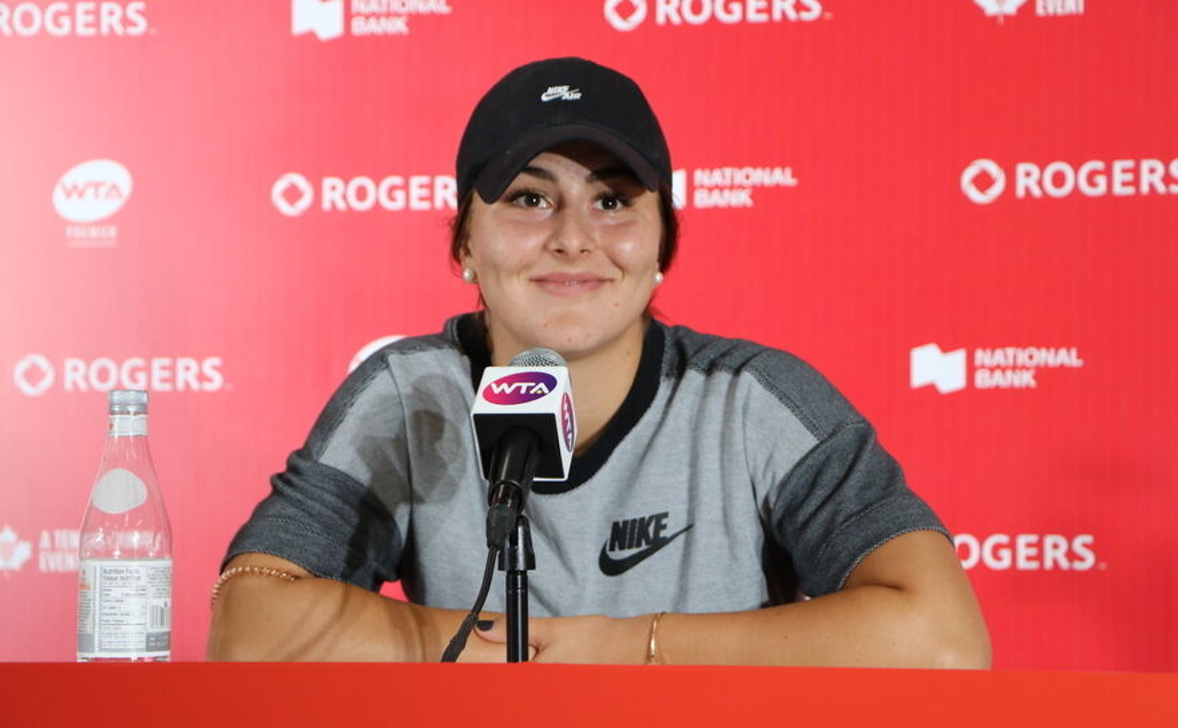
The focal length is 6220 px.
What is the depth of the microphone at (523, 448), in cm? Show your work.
Edge pixels: (484, 370), (507, 540)
Real span across the view ≈ 12.3 cm
Span in the image = √((507 - 484)² + (540 - 370)²) = 172 px
Distance from the camera = focal length × real span / span in the image = 6220 × 12.3 / 172 = 444.8 cm
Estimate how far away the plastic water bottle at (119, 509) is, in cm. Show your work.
Edge pixels: (130, 389), (124, 660)
Real span across the view ≈ 20.3 cm
Span in the image = √((130 - 124)² + (660 - 389)²) = 271 px
Distance from the camera = focal length × real span / span in the image = 6220 × 20.3 / 271 = 465.9 cm
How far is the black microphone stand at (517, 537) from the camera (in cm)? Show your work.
Edge pixels: (515, 429), (509, 662)
Real span across the view ≈ 16.5 cm
Span in the image = √((515 - 509)² + (662 - 429)²) = 233 px
Distance from the camera = focal length × real span / span in the image = 6220 × 16.5 / 233 = 440.5 cm
